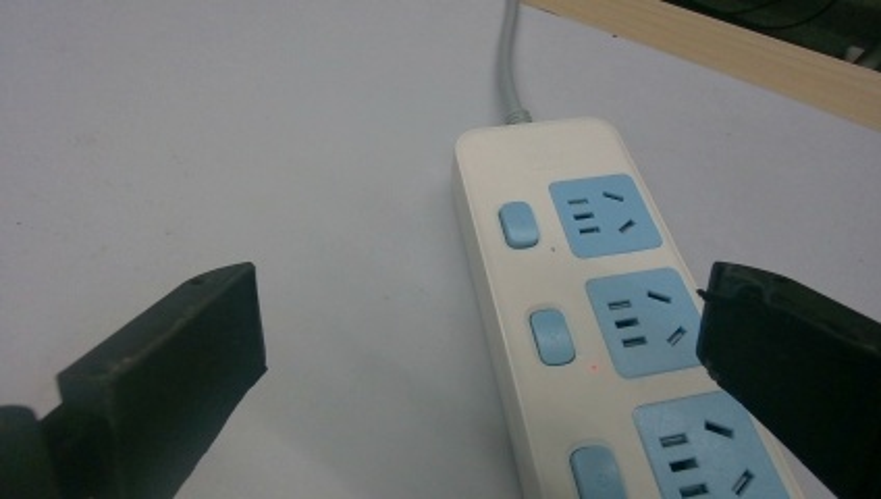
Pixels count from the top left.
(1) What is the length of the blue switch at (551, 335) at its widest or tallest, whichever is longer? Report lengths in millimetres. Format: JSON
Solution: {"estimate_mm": 17}
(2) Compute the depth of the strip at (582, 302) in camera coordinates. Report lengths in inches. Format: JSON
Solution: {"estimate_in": 5.9}
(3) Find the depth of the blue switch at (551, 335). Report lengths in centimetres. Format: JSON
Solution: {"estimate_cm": 14.2}
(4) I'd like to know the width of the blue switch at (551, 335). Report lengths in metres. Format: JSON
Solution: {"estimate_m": 0.011}
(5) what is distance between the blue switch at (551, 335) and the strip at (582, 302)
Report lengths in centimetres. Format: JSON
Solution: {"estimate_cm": 1.7}
